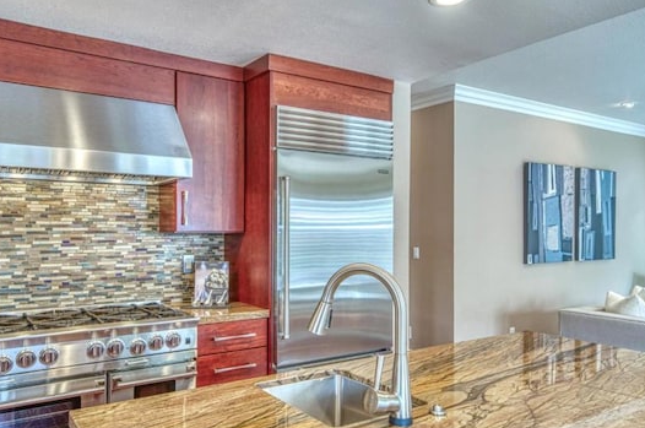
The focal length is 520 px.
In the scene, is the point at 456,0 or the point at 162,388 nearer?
the point at 456,0

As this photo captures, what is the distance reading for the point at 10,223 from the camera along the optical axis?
108 inches

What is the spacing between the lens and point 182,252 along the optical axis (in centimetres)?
331

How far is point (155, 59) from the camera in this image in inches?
116

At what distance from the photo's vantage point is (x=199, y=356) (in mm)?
2748

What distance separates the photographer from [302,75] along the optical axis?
3133 mm

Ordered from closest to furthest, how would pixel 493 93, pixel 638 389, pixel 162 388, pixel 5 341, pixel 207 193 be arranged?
1. pixel 638 389
2. pixel 5 341
3. pixel 162 388
4. pixel 207 193
5. pixel 493 93

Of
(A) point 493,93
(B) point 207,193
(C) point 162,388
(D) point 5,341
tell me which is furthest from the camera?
(A) point 493,93

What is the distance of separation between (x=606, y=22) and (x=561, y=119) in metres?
2.67

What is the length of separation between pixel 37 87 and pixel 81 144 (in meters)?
0.39

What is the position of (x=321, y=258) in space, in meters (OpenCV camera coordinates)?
(-0.01, 0.26, 3.10)

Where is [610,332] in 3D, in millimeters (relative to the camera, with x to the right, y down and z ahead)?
(2098, 868, 3876)

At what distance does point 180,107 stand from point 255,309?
126 centimetres

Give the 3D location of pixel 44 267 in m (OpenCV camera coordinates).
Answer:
(-1.53, 0.30, 2.84)

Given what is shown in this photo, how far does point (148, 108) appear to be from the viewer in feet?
9.55

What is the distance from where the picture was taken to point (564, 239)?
557 cm

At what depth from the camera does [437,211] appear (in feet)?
16.2

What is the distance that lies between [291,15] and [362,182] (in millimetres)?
1201

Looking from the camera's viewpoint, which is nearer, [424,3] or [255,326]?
[424,3]

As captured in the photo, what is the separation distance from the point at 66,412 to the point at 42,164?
115 centimetres

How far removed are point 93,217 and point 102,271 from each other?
0.32m

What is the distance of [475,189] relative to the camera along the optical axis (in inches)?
193
